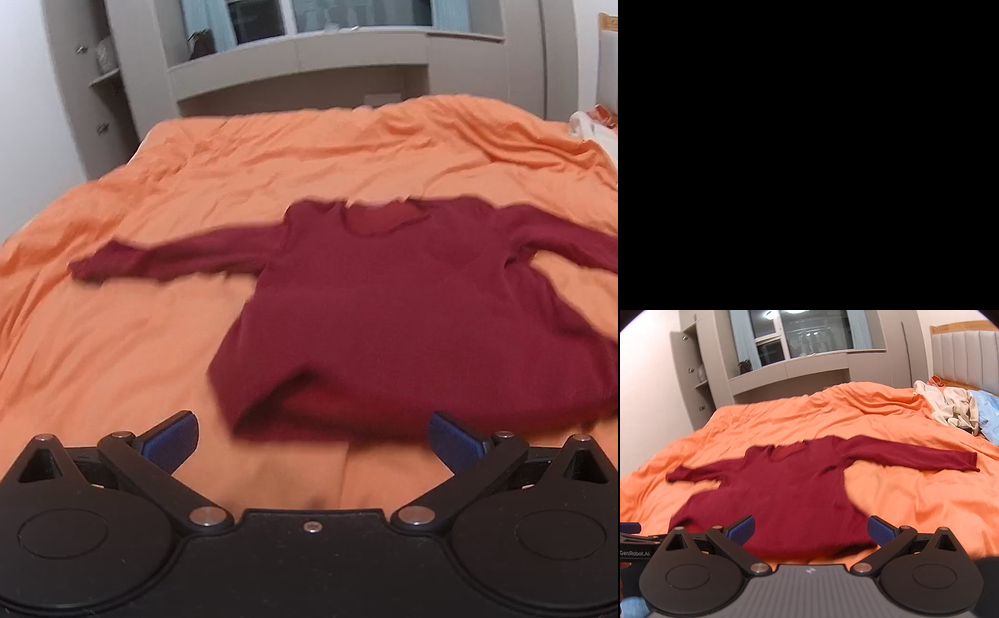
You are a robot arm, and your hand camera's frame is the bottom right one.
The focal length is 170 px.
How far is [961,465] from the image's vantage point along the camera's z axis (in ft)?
1.14

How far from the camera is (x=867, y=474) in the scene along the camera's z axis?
401mm

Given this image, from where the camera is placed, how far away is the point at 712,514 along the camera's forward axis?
293 millimetres

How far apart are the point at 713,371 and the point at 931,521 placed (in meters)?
2.38

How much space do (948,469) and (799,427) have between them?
2.192 ft

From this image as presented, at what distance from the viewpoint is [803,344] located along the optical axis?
2103 millimetres

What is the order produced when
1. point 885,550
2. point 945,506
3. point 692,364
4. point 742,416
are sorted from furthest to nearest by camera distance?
point 692,364
point 742,416
point 945,506
point 885,550

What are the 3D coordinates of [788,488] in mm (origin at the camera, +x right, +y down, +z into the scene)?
(-52, 31, 398)

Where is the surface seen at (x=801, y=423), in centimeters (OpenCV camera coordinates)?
(-5.3, -27.3, 91.6)

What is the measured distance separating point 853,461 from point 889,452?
0.12 m

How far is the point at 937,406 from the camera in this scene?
0.67 metres

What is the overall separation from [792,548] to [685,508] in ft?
0.87

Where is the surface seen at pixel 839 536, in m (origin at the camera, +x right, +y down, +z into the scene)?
(0.038, 0.086, 0.232)

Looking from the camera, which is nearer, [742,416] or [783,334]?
[742,416]

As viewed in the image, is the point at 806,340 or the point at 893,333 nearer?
the point at 893,333

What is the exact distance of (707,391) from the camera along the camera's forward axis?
2008 mm

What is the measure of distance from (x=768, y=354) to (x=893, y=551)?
2.82 meters

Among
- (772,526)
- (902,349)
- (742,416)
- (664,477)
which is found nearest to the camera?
(772,526)

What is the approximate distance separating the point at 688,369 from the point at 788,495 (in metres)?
2.43

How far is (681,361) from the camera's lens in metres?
1.42

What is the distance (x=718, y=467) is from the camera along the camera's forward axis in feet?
2.02

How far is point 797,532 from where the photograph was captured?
260 mm

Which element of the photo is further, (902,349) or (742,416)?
(902,349)
